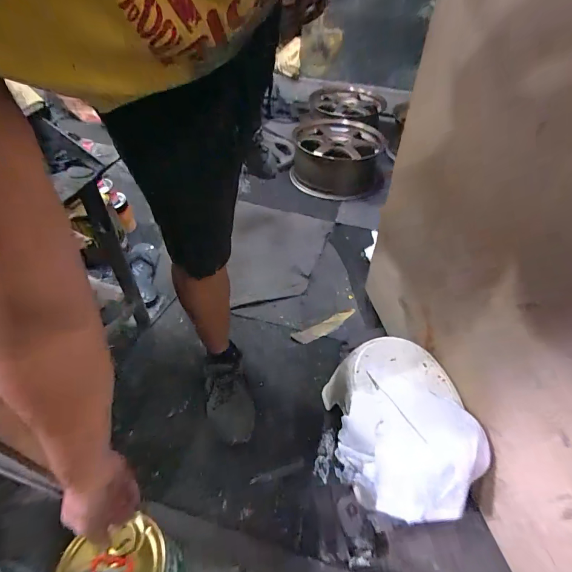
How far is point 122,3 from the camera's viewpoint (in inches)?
8.25

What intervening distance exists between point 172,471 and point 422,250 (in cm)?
83.4

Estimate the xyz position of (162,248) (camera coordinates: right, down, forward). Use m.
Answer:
(-0.491, -0.149, 1.419)

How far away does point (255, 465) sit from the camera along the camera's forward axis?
0.895m

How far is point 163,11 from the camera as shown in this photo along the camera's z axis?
239 millimetres

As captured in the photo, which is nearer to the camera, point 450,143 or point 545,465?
point 545,465

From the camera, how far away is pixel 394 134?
6.913 ft

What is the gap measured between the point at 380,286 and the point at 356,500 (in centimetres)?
57.0

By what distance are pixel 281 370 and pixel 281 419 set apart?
150 millimetres

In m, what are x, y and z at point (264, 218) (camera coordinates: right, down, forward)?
(-0.089, -0.284, 1.503)

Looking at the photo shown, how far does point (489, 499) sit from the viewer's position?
2.409ft

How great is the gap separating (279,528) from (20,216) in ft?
2.694

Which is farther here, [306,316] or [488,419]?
[306,316]

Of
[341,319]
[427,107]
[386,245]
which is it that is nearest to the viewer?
[427,107]

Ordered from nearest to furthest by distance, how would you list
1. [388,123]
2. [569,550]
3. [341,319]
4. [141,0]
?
[141,0], [569,550], [341,319], [388,123]

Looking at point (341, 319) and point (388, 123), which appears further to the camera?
point (388, 123)

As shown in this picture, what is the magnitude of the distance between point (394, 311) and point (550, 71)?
2.064 feet

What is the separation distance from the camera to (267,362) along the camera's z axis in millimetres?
1103

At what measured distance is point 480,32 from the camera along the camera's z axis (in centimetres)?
58.2

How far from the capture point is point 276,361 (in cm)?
110.7

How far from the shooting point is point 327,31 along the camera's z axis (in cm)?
227.9

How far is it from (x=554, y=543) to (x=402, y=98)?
7.140 feet

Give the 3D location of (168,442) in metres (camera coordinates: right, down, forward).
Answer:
(-0.316, 0.423, 0.959)
